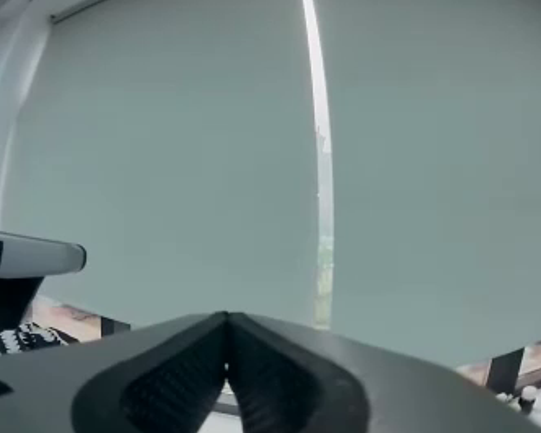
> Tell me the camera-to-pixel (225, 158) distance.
around 0.852m
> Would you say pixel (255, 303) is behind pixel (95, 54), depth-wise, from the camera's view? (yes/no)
no
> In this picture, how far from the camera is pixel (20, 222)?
around 0.898m
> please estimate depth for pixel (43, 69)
around 1.028m
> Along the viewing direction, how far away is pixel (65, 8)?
around 0.977m
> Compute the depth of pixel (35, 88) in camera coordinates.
around 1.011m
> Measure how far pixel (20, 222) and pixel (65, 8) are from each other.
around 1.489m
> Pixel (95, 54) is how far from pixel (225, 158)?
around 1.077m
